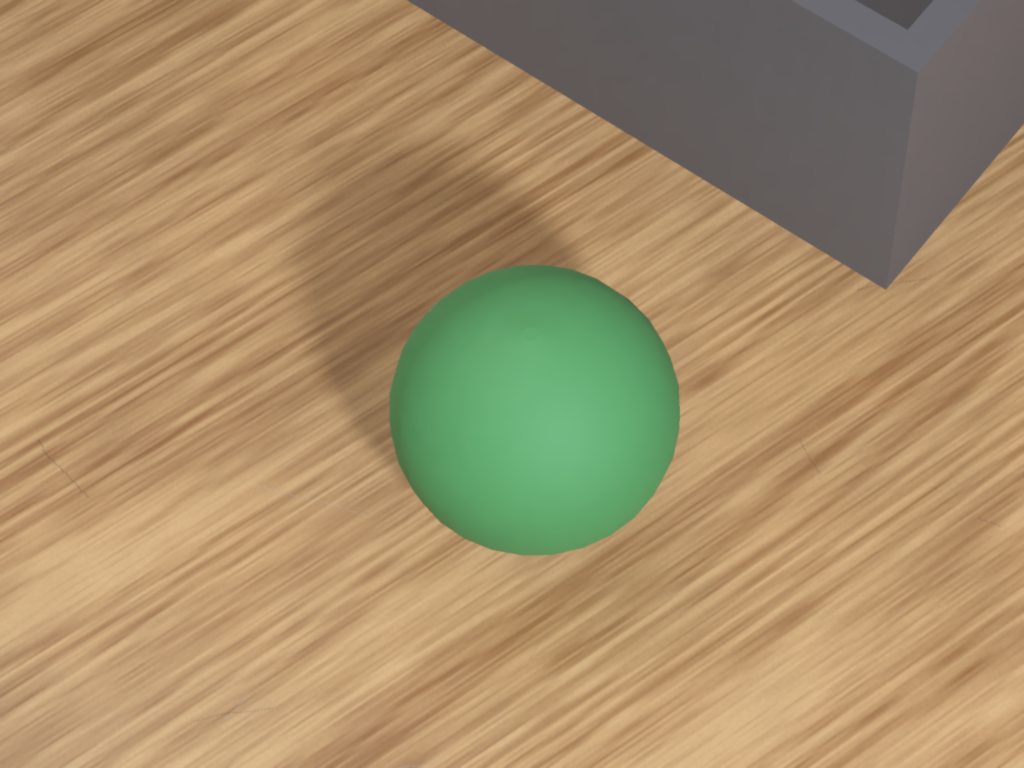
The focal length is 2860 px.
### Is the ball @ (534, 410) at a shallower depth than point (427, 194)? True or false?
True.

### Point (690, 764) is less than 82 cm from camera, true? True or false?
True.

### distance from camera to point (985, 14)? (in centimeters)
55.3 cm.

### What's the range from the camera to point (722, 663)? (in centimeters)
55.9 cm.

### Kindly provide the distance between the ball @ (534, 410) and point (690, 764). (in centimeters)
7.7 cm.

